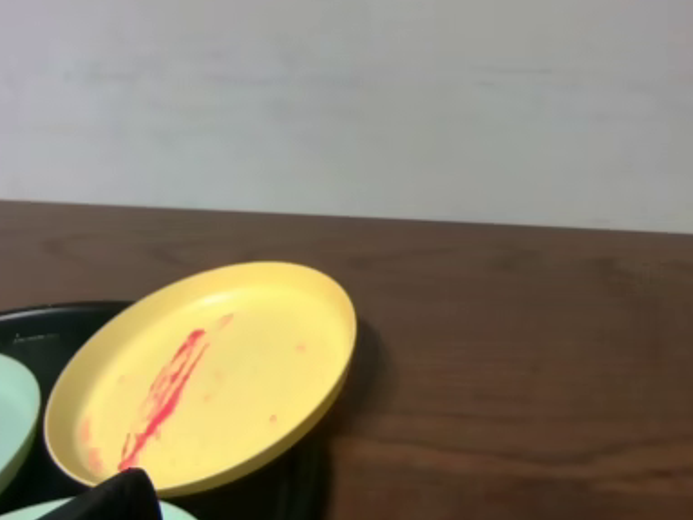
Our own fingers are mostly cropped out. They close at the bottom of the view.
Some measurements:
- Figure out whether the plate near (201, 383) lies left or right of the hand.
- Left
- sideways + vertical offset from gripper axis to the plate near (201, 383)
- 13.8 cm to the left; 12.3 cm down
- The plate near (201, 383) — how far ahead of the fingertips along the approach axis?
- 22.3 cm
